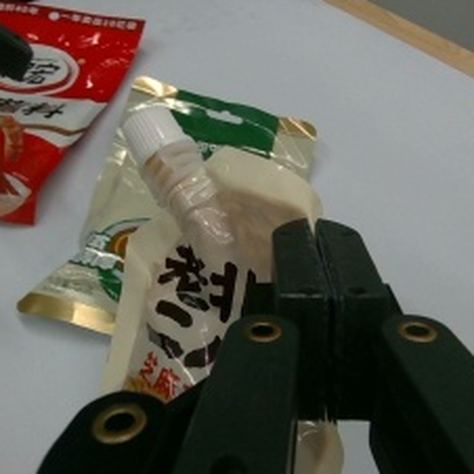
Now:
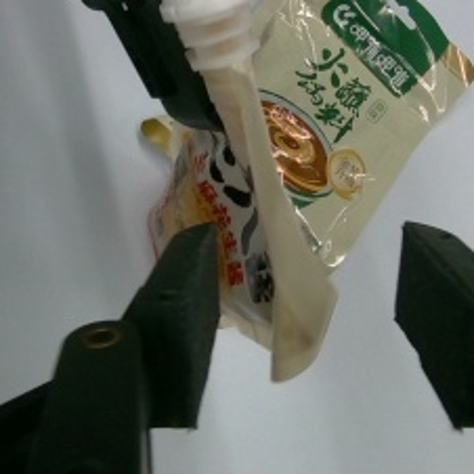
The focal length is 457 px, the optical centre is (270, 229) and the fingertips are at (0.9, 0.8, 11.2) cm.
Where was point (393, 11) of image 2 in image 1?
[216, 118]
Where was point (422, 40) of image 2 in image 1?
[255, 126]
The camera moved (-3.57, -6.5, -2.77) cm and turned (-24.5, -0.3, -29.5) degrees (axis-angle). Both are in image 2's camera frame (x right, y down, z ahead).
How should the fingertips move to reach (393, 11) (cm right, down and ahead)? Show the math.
In image 1: (216, 118)
Lens distortion: small
Without the rotation = (216, 118) rotated by (24.5, 0.3, 29.5) degrees = (340, -136)
Disparity in y = -136 − 11 = -147 px
Pixels from centre = -136 − 229 = -365 px
Depth = (focal length × move down − pixels from centre × move ahead) ÷ disparity = (457 × (-6.5) − (-365) × (-2.77)) ÷ (-147) = (-2970.5 − 1011.05) ÷ (-147) = -3981.55 ÷ (-147) = 27.1 cm
Right of the camera ≈ 7.3 cm
Down from the camera ≈ -13.1 cm
Offset = (right, down, depth) − fingertips = (7.3, -13.1, 27.1) − (0.9, 0.8, 11.2) = (6.4, -13.9, 15.9) cm
Would closing now pinch that exact spot? no
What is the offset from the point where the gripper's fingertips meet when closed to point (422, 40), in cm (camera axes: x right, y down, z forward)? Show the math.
In image 1: (255, 126)
Lens distortion: small
Without the rotation = (255, 126) rotated by (24.5, 0.3, 29.5) degrees = (376, -99)
Disparity in y = -99 − 40 = -139 px
Pixels from centre = -99 − 229 = -328 px
Depth = (focal length × move down − pixels from centre × move ahead) ÷ disparity = (457 × (-6.5) − (-328) × (-2.77)) ÷ (-139) = (-2970.5 − 908.56) ÷ (-139) = -3879.06 ÷ (-139) = 27.9 cm
Right of the camera = (x − centre x) × depth ÷ focal length = (422 − 270) × 27.9 ÷ 457 = 9.3 cm
Down from the camera = (y − centre y) × depth ÷ focal length = (40 − 229) × 27.9 ÷ 457 = -11.5 cm
Offset = (right, down, depth) − fingertips = (9.3, -11.5, 27.9) − (0.9, 0.8, 11.2) = (8.4, -12.3, 16.7) cm
Would closing now pinch that exact spot? no
